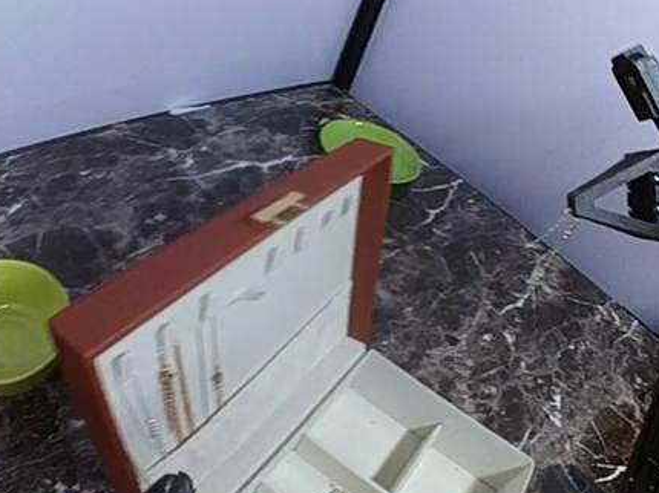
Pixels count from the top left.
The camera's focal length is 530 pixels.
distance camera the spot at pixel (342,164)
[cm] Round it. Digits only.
30
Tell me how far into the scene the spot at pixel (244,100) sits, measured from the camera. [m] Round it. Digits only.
0.76
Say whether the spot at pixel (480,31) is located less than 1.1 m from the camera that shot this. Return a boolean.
True
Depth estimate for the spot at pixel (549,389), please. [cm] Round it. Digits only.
52
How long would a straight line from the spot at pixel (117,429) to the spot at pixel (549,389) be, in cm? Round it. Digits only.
47
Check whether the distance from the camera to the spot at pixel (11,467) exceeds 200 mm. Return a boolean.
True
